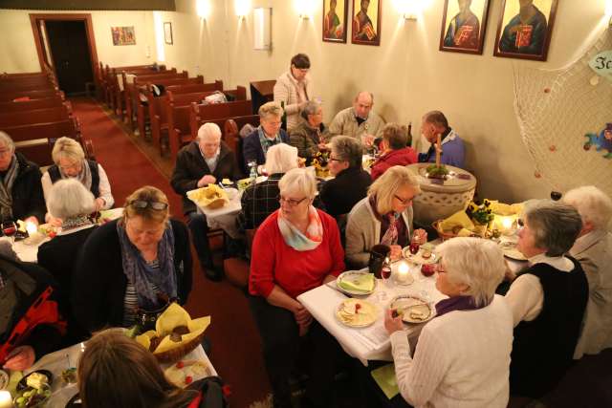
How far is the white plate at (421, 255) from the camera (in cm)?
260.5
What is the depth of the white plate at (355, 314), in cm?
210.7
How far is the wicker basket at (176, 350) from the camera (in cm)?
178.8
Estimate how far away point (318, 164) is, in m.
4.148
